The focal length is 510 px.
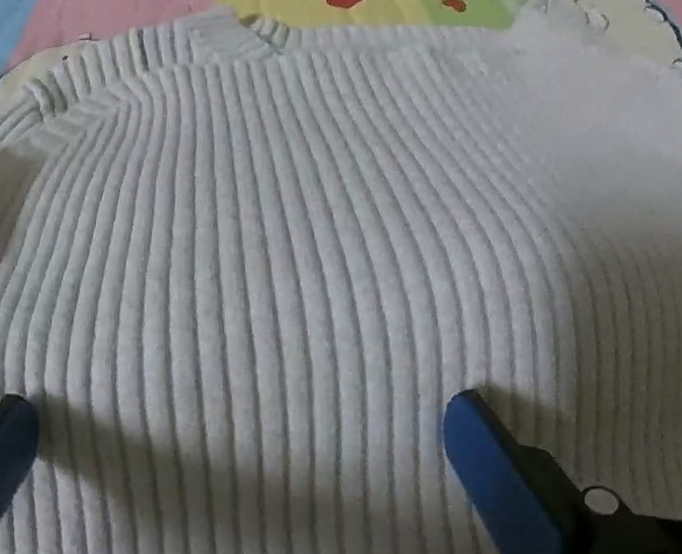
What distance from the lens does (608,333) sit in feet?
0.396

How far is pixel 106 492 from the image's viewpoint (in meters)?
0.094

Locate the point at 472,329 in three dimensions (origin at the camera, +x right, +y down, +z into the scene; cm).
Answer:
(3.2, 1.3, 11.7)

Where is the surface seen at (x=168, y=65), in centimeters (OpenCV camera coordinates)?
(-7.2, -9.1, 19.4)

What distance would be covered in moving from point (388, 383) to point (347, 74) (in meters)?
0.132

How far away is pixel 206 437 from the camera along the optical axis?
0.103 m

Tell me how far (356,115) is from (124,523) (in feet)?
0.480

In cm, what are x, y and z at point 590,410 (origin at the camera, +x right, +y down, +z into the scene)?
(6.5, 3.4, 11.4)

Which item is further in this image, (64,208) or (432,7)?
(432,7)

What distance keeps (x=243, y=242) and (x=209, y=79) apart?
0.305 feet

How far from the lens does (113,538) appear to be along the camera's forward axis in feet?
0.300

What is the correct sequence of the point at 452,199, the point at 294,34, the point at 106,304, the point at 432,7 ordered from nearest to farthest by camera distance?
the point at 106,304 → the point at 452,199 → the point at 294,34 → the point at 432,7

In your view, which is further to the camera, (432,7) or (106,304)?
(432,7)

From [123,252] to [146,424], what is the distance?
0.048 m

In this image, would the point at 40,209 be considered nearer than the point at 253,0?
Yes

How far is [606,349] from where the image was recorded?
0.392 feet

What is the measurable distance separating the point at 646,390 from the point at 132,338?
5.36 inches

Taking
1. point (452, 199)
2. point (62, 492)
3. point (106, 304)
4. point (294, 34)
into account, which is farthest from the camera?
point (294, 34)

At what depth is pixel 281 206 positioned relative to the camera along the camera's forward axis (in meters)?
0.138

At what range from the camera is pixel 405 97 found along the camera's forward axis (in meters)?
0.184

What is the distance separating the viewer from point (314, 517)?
10.0 centimetres

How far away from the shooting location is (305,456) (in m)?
0.104

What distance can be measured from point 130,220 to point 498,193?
0.108m
